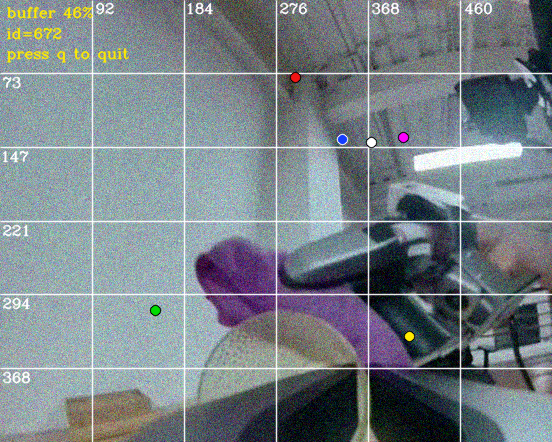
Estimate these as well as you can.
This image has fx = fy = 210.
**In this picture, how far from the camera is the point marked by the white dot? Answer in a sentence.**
I'd say 2.23 metres.

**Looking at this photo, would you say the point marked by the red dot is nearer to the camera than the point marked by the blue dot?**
Yes

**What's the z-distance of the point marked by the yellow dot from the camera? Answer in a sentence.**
The camera is 0.09 metres from the point marked by the yellow dot.

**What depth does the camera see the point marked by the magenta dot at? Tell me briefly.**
Roughly 2.06 metres from the viewpoint.

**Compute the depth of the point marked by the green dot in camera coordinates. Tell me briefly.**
Looks like 0.65 metres.

